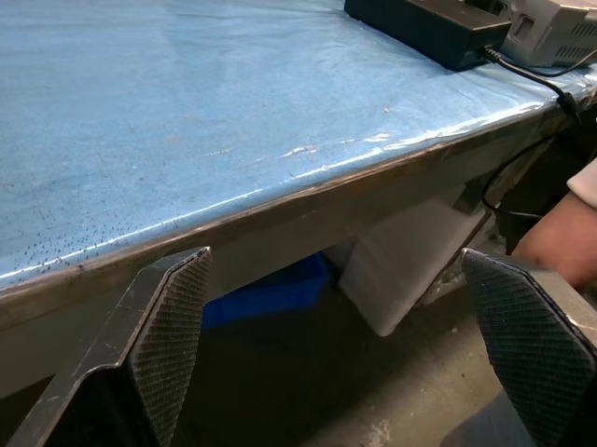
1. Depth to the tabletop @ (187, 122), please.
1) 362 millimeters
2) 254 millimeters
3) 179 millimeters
2
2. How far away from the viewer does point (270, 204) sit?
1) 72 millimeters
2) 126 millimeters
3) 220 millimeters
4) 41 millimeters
3
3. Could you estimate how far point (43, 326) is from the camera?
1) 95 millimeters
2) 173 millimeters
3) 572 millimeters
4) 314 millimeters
2
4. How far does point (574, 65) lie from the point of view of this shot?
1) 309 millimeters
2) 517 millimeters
2
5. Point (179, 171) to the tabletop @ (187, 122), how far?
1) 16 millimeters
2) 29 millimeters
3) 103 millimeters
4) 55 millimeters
4
